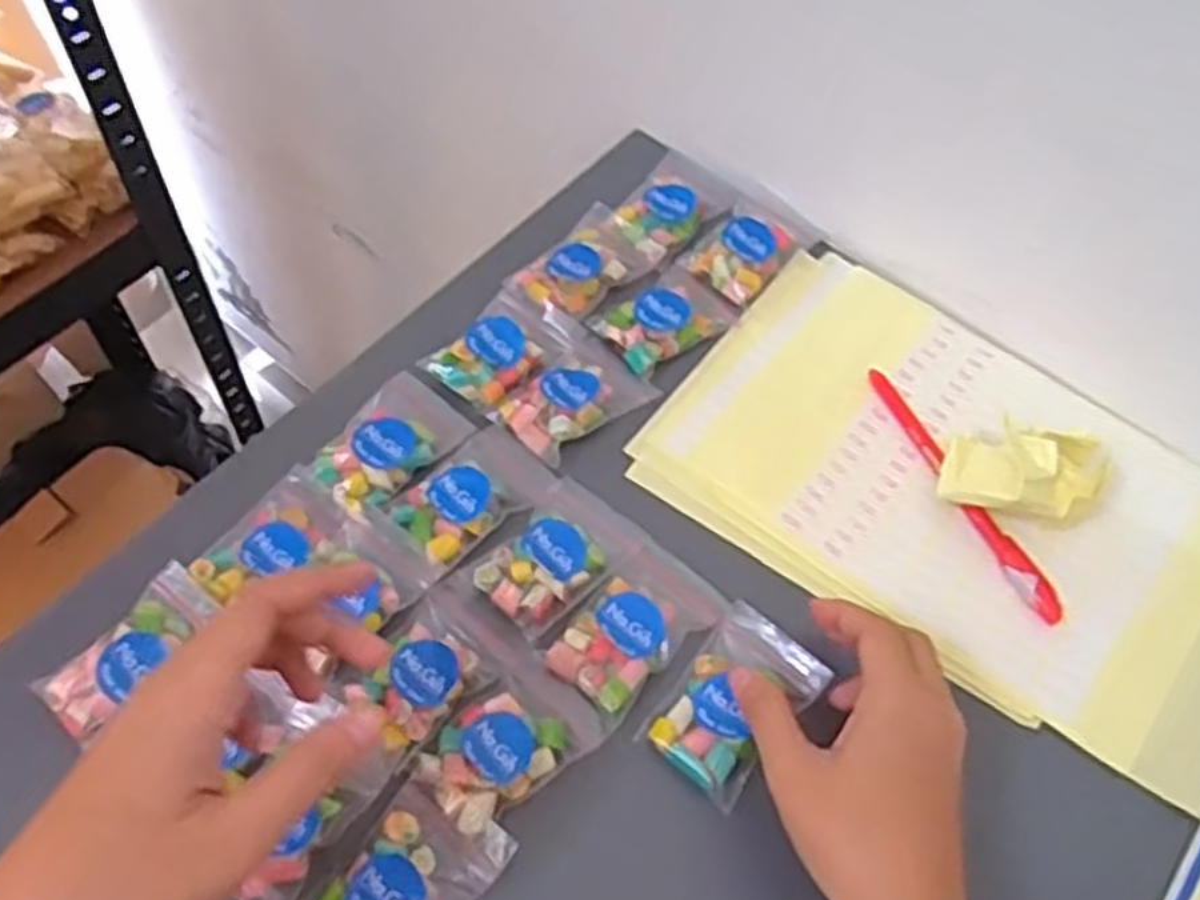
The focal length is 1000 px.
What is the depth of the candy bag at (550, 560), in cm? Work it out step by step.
Edges: (494, 610), (608, 506)
Physical size ≈ 6.8 cm
Size in pixels = √((608 - 494)² + (610 - 506)²) = 154 px
Depth = focal length · physical size / size in pixels = 1000 · 6.8 / 154 = 44.2 cm
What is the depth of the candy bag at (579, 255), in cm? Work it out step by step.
Edges: (528, 300), (622, 219)
Physical size ≈ 6.6 cm
Size in pixels = √((622 - 528)² + (300 - 219)²) = 124 px
Depth = focal length · physical size / size in pixels = 1000 · 6.6 / 124 = 53.2 cm
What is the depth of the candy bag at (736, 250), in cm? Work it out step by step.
Edges: (777, 213), (712, 289)
Physical size ≈ 5.4 cm
Size in pixels = √((777 - 712)² + (289 - 213)²) = 100 px
Depth = focal length · physical size / size in pixels = 1000 · 5.4 / 100 = 54.0 cm
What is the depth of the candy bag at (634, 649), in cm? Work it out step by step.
Edges: (690, 569), (574, 690)
Physical size ≈ 7.1 cm
Size in pixels = √((690 - 574)² + (690 - 569)²) = 168 px
Depth = focal length · physical size / size in pixels = 1000 · 7.1 / 168 = 42.3 cm
